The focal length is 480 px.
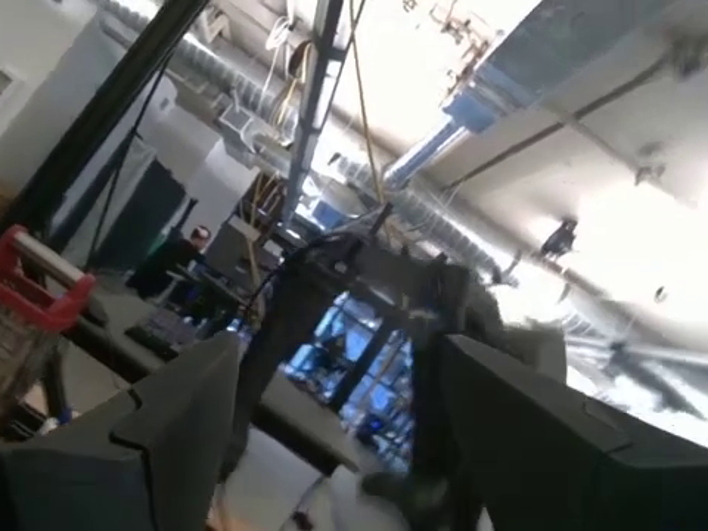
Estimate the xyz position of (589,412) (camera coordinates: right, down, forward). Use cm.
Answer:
(3.3, 2.1, 7.2)

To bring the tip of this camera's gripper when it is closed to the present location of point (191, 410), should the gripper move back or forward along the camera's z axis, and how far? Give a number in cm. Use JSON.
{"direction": "back", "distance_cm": 3.9}

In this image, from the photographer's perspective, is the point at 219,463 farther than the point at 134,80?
No

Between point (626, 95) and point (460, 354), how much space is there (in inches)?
125.24

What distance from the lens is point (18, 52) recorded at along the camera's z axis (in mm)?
4671

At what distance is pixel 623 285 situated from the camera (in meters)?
4.260

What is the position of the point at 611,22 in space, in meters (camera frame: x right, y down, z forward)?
(1.000, -0.950, 1.975)

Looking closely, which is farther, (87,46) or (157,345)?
(87,46)

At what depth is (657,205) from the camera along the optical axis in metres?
3.286

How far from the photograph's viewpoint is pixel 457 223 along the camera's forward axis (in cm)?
468.7

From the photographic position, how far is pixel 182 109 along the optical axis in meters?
5.178

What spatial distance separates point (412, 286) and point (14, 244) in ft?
1.476

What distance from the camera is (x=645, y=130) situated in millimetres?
2874

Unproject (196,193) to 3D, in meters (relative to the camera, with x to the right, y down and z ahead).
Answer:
(-1.763, -0.800, 5.205)

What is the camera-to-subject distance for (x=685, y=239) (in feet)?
11.100

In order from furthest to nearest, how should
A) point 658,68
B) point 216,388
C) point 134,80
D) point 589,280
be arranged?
point 589,280, point 658,68, point 134,80, point 216,388

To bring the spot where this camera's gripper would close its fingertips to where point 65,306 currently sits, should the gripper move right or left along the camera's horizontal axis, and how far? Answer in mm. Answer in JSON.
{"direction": "left", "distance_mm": 317}

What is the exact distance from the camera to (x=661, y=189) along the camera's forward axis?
3148 millimetres

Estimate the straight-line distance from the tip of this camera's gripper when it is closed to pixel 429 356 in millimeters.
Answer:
347

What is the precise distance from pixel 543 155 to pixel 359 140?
1.616m

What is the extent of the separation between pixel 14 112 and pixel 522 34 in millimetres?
5069

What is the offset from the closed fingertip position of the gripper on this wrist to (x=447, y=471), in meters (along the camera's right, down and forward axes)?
(0.083, 0.165, 0.326)

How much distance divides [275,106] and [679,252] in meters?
3.452

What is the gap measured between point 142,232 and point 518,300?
398.5cm

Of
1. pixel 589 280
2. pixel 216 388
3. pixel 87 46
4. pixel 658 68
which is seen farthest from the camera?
pixel 87 46

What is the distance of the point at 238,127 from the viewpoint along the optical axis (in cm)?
486.5
